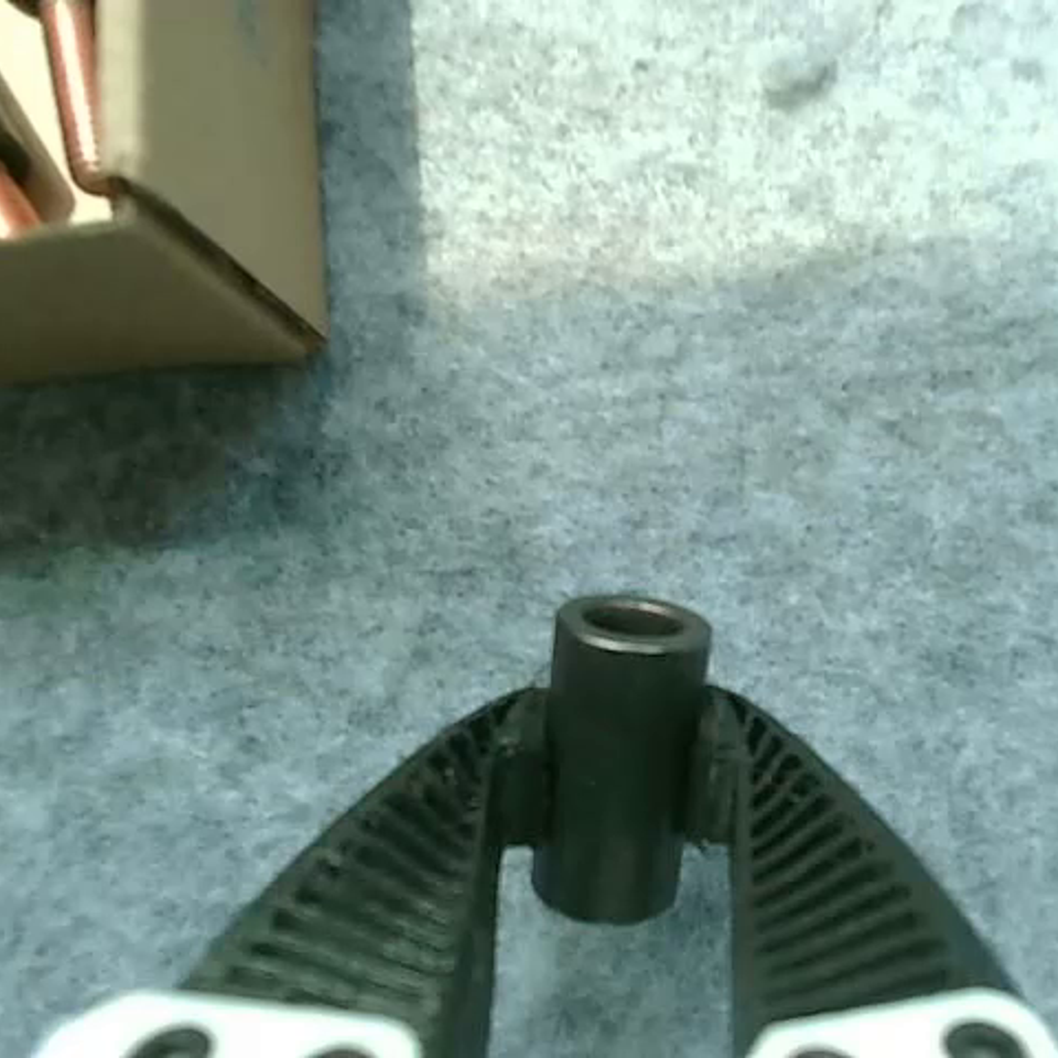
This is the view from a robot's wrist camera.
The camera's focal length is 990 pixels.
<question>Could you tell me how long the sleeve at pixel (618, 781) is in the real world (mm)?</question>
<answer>39 millimeters.</answer>
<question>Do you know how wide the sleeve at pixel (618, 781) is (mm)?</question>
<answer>18 millimeters.</answer>
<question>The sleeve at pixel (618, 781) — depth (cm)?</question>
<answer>11.4 centimeters.</answer>
